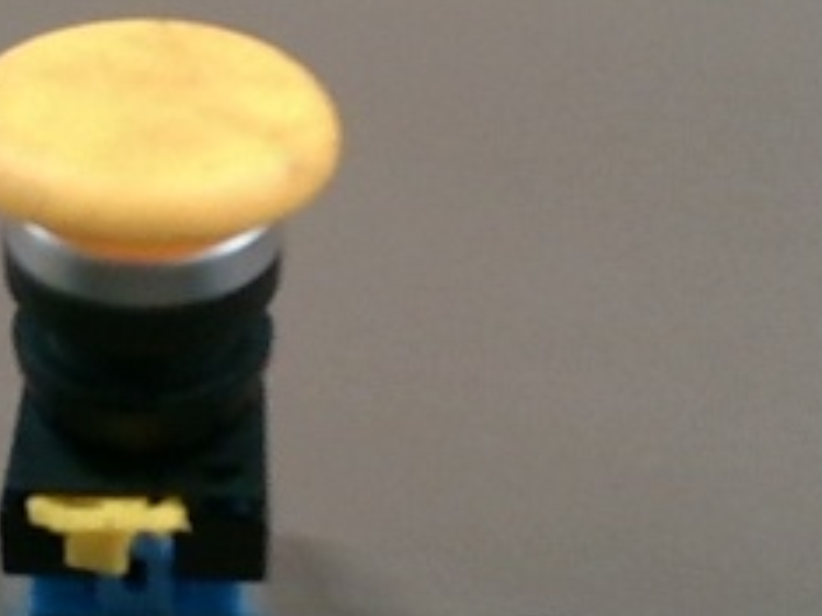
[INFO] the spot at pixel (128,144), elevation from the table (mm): 78
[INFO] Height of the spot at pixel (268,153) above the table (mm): 78
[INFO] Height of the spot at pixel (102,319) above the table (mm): 60
